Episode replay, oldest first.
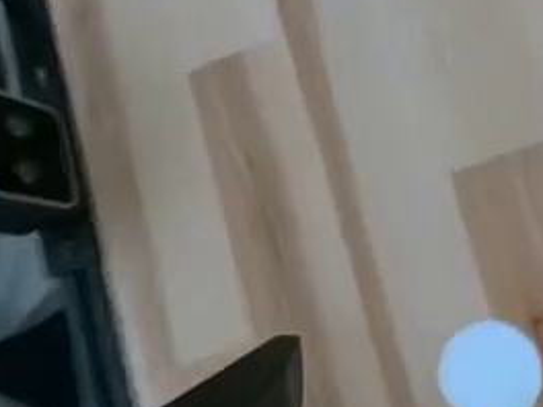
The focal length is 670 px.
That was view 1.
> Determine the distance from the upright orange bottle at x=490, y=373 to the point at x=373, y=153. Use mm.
The distance of the upright orange bottle at x=490, y=373 from the point at x=373, y=153 is about 106 mm.
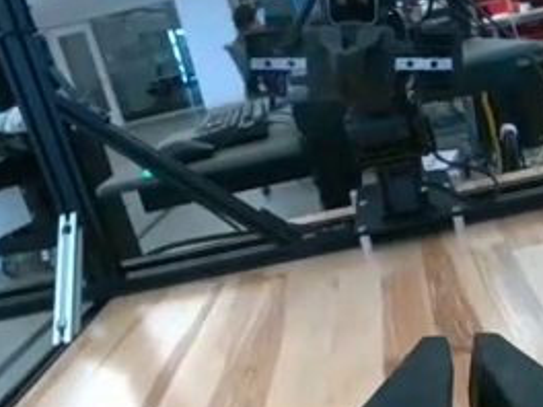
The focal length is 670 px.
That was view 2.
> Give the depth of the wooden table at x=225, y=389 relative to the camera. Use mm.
The distance between the lens and the wooden table at x=225, y=389 is 493 mm.
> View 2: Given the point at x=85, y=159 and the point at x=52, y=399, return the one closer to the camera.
Comparing the point at x=85, y=159 and the point at x=52, y=399, the smaller distance from the camera belongs to the point at x=52, y=399.
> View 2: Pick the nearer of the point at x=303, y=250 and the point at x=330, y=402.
In the depth comparison of the point at x=303, y=250 and the point at x=330, y=402, the closer one is the point at x=330, y=402.
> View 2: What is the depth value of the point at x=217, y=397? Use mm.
The point at x=217, y=397 has a depth from the camera of 486 mm.
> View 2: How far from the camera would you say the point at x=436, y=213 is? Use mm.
From the lens, the point at x=436, y=213 is about 708 mm away.
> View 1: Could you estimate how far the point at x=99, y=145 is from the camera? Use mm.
From the lens, the point at x=99, y=145 is about 297 mm away.
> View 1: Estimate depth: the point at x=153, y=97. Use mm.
From where the picture was taken, the point at x=153, y=97 is about 289 mm away.
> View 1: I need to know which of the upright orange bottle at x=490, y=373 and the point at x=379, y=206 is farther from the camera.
Depth comparison of the upright orange bottle at x=490, y=373 and the point at x=379, y=206: the farther is the point at x=379, y=206.
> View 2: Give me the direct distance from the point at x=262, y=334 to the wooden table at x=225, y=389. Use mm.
Straight-line distance, the point at x=262, y=334 to the wooden table at x=225, y=389: 84 mm.
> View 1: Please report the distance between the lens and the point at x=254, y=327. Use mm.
The photo places the point at x=254, y=327 at a depth of 257 mm.
